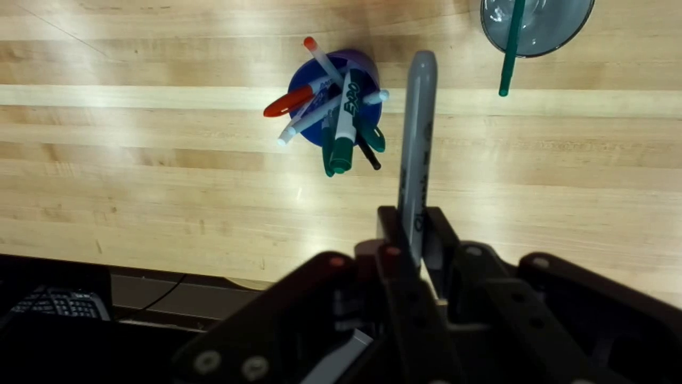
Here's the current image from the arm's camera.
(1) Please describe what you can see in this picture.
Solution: A black gripper holds a gray marker above a light wooden table, with a blue cup full of markers and pens nearby and a clear container with a green pen in it near the top right.
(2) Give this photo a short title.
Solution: Sorting Markers on a Wooden Table
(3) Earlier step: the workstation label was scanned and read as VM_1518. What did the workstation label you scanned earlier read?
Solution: VM_1518
(4) Which of the two, pixel (x=196, y=252) or pixel (x=112, y=49), is further from the camera?
Solution: pixel (x=196, y=252)
(5) whats closer to the camera pixel (x=70, y=69) or the marker at pixel (x=419, y=138)
Solution: the marker at pixel (x=419, y=138)
(6) Which would the camera see as farther away: the table at pixel (x=159, y=202) or pixel (x=228, y=57)?
Solution: the table at pixel (x=159, y=202)
(7) Hey, which is nearer the camera, pixel (x=562, y=99) or pixel (x=64, y=182)?
Solution: pixel (x=562, y=99)
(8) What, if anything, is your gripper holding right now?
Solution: A gray marker
